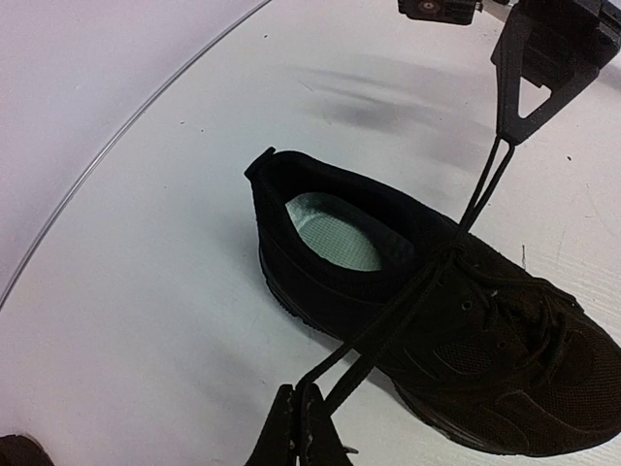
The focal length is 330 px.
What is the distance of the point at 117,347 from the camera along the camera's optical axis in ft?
0.846

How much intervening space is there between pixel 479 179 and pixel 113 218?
38.1 centimetres

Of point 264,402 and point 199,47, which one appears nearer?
point 264,402

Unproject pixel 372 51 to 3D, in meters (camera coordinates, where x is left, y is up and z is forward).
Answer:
(-0.090, 0.225, 0.379)

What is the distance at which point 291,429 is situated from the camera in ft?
0.227

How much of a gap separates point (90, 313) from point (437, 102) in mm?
420

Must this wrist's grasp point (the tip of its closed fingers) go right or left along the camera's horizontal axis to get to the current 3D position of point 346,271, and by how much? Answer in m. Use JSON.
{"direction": "right", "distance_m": 0.021}

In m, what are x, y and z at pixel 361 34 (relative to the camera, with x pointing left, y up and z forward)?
(-0.083, 0.270, 0.406)

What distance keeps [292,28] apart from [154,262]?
0.400 meters

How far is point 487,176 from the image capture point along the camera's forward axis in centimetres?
25.2

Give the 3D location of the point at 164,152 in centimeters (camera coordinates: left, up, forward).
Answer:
(16.7, 8.9, 37.0)

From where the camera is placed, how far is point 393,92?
1.088 ft

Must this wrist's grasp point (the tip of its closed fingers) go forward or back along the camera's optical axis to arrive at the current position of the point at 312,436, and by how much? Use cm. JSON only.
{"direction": "back", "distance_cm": 2.9}

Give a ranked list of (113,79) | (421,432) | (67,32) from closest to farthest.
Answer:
(421,432) → (67,32) → (113,79)

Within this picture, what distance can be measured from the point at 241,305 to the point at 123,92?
403 mm

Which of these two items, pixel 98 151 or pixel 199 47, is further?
pixel 199 47

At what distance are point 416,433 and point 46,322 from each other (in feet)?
1.272

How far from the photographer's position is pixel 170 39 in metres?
0.464

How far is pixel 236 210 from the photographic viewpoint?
30.0 centimetres

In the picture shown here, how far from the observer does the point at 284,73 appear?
392 millimetres

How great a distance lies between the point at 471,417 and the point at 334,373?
0.097m

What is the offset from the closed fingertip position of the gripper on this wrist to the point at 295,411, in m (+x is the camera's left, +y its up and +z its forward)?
(0.002, 0.003, -0.014)

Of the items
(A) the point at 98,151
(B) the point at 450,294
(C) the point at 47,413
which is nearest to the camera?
(B) the point at 450,294

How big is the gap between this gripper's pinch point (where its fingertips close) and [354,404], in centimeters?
12.9

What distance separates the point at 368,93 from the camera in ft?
1.112

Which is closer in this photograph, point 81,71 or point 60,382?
point 60,382

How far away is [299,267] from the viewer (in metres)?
0.163
